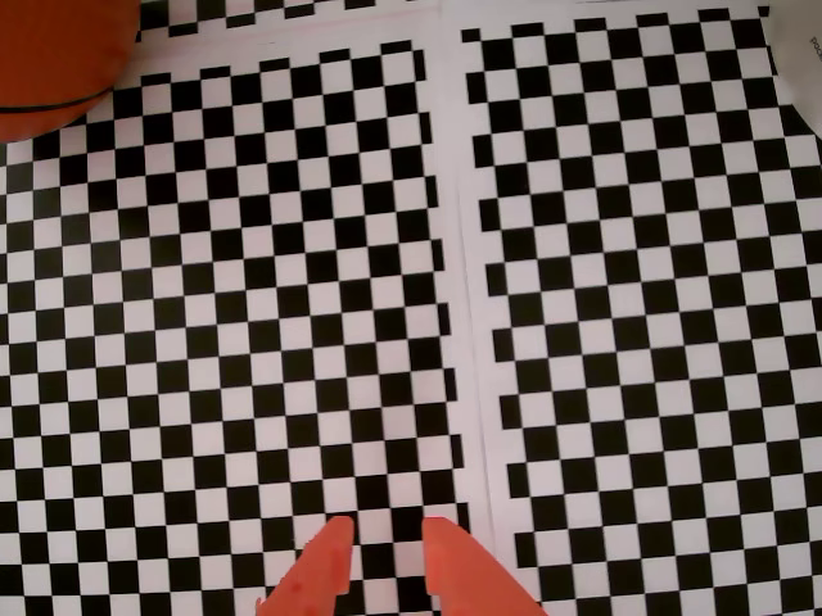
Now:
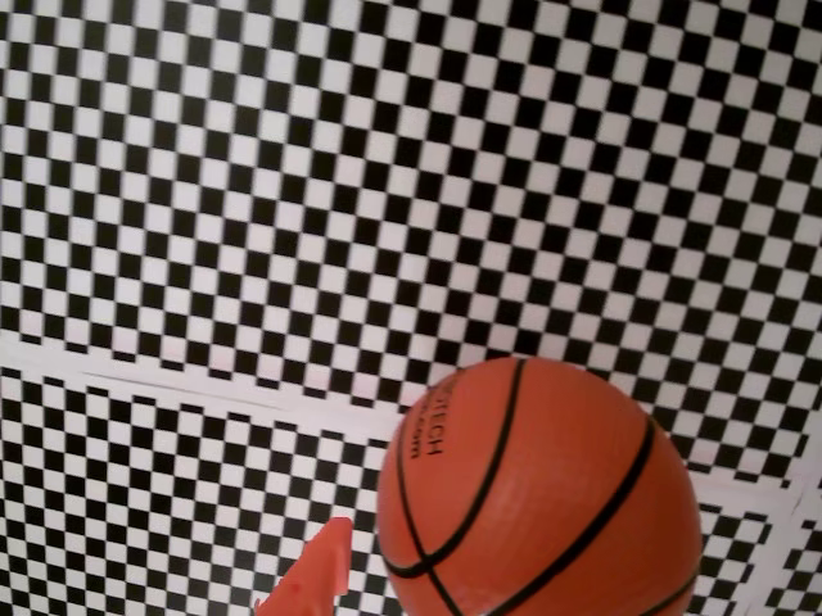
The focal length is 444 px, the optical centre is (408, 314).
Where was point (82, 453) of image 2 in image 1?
out of view
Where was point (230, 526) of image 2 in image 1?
out of view
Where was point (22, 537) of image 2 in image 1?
out of view
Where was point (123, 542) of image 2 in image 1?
out of view
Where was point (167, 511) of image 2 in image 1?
out of view
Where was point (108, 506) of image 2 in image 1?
out of view
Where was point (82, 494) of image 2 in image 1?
out of view
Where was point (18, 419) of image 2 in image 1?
out of view
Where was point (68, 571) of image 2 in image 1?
out of view
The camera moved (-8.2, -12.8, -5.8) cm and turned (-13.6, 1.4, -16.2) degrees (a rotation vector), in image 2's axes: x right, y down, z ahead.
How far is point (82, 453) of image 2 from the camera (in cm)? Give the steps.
Match in image 1: out of view, so can't triangulate
Estimated depth ≈ 13.1 cm
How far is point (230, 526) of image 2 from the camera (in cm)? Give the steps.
Match in image 1: out of view, so can't triangulate
Estimated depth ≈ 13.4 cm
